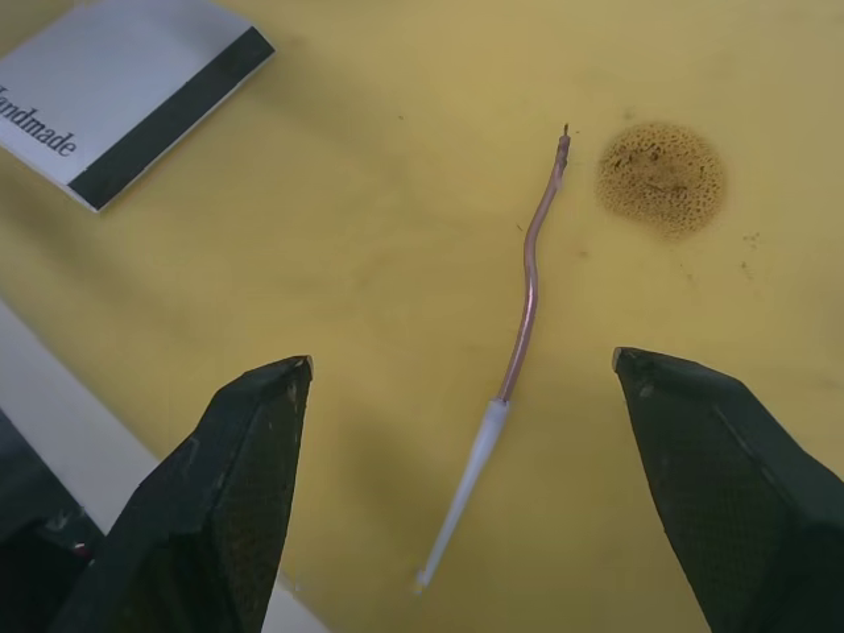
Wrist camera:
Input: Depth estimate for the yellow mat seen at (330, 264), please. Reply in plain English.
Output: It's about 15.0cm away.
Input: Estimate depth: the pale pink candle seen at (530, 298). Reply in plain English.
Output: About 14.2cm.
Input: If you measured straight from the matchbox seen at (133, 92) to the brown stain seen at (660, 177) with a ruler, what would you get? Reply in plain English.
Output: roughly 17.3cm
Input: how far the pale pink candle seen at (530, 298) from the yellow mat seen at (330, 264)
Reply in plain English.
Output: Approximately 5.8cm.
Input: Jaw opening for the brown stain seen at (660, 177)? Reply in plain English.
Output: Roughly 3.7cm.
